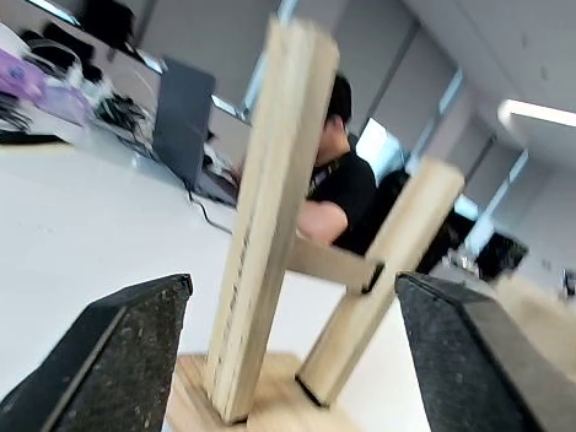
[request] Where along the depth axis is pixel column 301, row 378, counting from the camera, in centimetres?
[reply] 29.1 centimetres
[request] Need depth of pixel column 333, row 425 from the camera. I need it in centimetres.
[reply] 26.2 centimetres
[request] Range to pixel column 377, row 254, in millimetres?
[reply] 305 millimetres
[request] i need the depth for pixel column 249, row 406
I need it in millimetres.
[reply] 222 millimetres
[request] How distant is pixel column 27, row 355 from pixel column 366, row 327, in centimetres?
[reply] 23.1 centimetres
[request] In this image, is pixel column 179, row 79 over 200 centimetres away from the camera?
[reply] No
